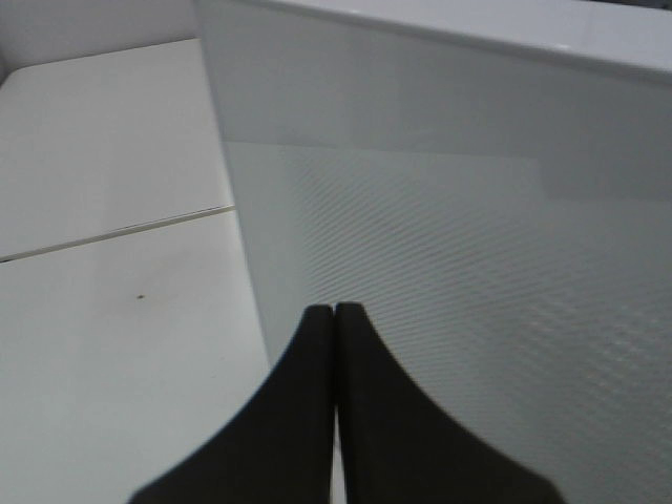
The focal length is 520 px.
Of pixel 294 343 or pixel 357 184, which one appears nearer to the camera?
pixel 294 343

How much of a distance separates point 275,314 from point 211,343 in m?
0.13

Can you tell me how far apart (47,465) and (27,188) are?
0.41 metres

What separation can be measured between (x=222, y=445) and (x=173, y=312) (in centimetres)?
37.8

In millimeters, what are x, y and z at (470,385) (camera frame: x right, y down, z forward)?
(48, 55, 181)

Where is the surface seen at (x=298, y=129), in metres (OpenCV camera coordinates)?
(-0.013, -0.037, 0.194)

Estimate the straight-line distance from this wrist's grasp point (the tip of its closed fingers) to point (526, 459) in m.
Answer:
0.10

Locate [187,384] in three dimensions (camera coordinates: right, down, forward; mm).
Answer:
(-103, 109, 365)

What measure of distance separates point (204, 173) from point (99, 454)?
0.35 metres

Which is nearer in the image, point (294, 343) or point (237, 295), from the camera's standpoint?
point (294, 343)

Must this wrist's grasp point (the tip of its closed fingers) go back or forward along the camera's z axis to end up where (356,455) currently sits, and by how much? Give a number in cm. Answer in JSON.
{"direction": "back", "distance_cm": 5.2}

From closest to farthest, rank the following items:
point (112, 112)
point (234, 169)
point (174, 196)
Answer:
1. point (234, 169)
2. point (174, 196)
3. point (112, 112)

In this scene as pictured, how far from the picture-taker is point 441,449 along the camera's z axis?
0.07 meters

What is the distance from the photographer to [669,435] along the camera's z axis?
0.420ft

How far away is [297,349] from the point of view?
0.10 m

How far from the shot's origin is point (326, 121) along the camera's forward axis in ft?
0.59

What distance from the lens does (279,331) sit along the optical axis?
0.29 metres

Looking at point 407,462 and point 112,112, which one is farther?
point 112,112

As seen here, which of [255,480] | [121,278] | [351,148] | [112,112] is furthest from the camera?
[112,112]

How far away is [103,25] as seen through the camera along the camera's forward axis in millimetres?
991

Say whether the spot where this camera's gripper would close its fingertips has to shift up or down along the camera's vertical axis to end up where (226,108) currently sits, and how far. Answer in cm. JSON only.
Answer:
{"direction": "up", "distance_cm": 8.5}

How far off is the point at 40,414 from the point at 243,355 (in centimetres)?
14.0

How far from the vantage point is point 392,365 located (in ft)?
0.29

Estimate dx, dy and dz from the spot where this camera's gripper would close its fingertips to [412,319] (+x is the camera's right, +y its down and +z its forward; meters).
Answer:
(0.029, 0.002, 0.070)

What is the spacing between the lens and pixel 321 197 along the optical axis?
202 millimetres

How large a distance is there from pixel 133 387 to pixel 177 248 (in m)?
0.16

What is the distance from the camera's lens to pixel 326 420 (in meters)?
0.08
